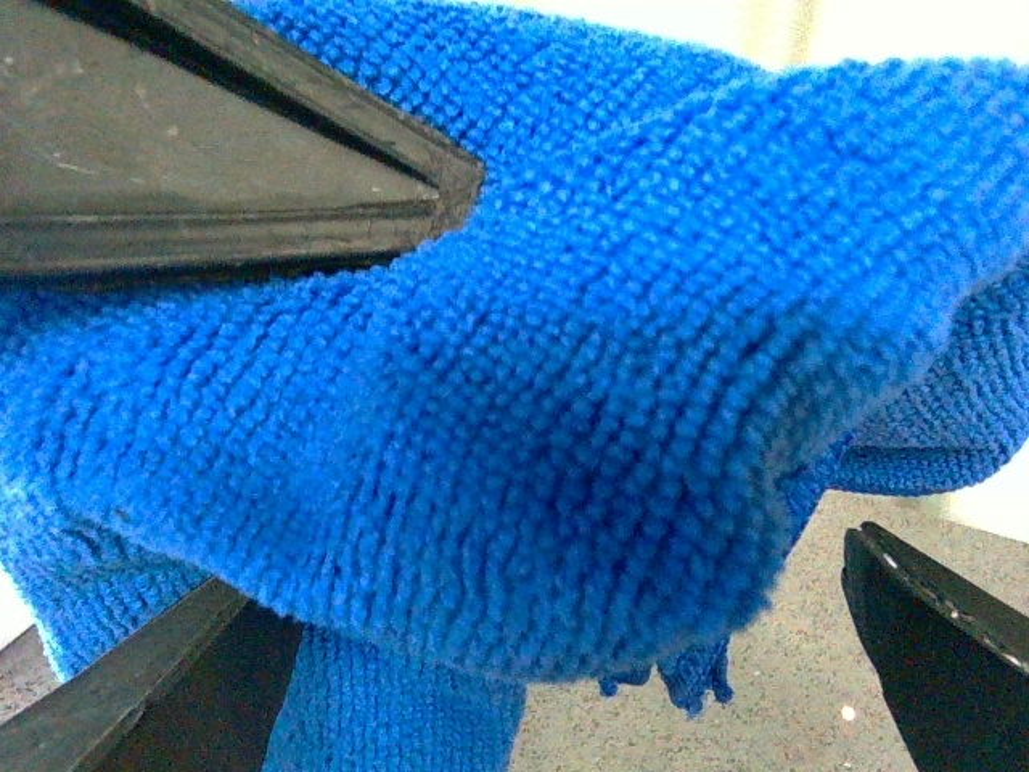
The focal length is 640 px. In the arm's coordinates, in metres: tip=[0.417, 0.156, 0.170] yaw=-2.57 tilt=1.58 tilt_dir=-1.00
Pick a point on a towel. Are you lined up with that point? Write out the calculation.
Towel: pixel (531, 402)
Spot straight below the gripper: (565, 537)
Offset right in the picture ~ -0.004 m
Offset up in the picture ~ -0.023 m (measured parallel to the ground, though from here the point appears above the landing spot)
Picture right, in the arm's axes = (cos(yaw), sin(yaw)) = (cos(-2.57), sin(-2.57)) = (-0.841, -0.541)
Picture up, in the arm's axes = (-sin(yaw), cos(yaw)) = (0.541, -0.841)
Move = offset right * picture right + offset up * picture up = -0.004 * (-0.841, -0.541) + (-0.023) * (0.541, -0.841) = (-0.009, 0.022) m
Goal = tip + move = (0.417, 0.156) + (-0.009, 0.022) = (0.408, 0.178) m
Distance to move = sqrt((-0.009)**2 + 0.022**2) = 0.024 m
Lined up (within 0.02 m)? 0.024 >= 0.02, so no
